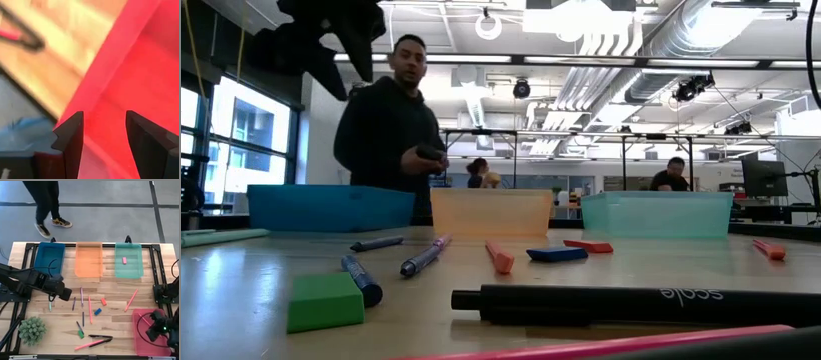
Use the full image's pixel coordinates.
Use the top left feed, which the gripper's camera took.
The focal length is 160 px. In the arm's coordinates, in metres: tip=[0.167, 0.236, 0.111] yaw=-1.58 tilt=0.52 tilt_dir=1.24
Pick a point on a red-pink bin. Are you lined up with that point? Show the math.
Red-pink bin: pixel (153, 74)
Where the gripper would land: (144, 87)
Gap right in the image ≈ 0.011 m
Gap up in the image ≈ 0.018 m
Image right, in the arm's axes = (cos(yaw), sin(yaw)) = (cos(-1.58), sin(-1.58)) = (-0.009, -1.000)
Image up, in the arm's axes = (-sin(yaw), cos(yaw)) = (1.000, -0.009)
Move = gap right * image right + gap up * image up = 0.011 * (-0.009, -1.000) + 0.018 * (1.000, -0.009) = (0.018, -0.011) m
New position = tip + move = (0.167, 0.236) + (0.018, -0.011) = (0.185, 0.225) m
Length of the move = sqrt(0.018^2 + (-0.011)^2) = 0.021 m
Lined up (within 0.02 m)? 0.021 >= 0.02, so no
